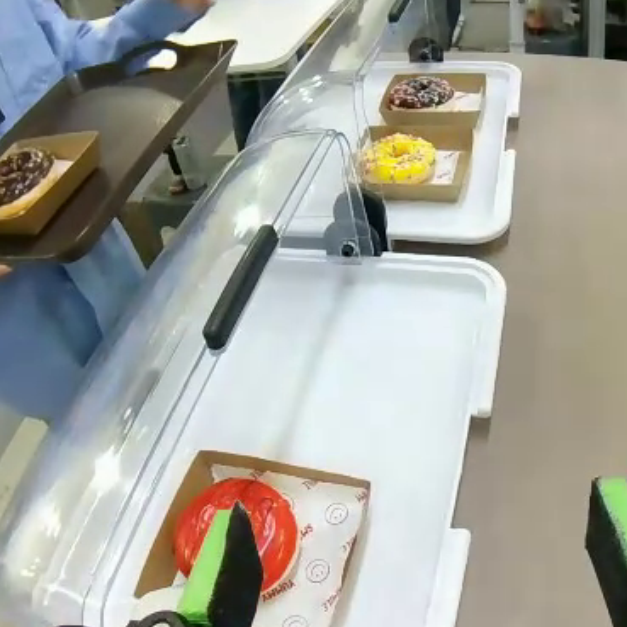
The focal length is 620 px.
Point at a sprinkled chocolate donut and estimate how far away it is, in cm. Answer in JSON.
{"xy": [420, 89], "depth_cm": 82.9}
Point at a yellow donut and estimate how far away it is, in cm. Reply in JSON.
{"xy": [398, 158], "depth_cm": 72.1}
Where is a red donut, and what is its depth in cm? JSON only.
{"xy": [276, 527], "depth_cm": 41.6}
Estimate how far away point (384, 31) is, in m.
0.618
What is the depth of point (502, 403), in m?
0.505
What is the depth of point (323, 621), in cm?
39.1
